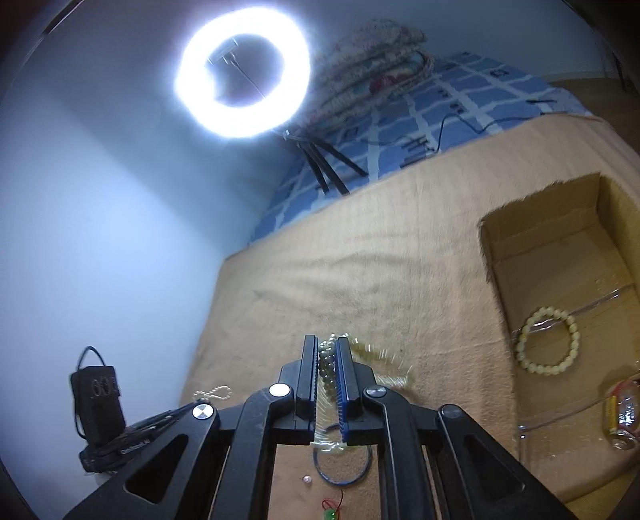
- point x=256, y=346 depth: 393 millimetres.
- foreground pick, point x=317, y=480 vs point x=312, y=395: Point x=312, y=395.
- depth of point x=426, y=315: 231 millimetres.
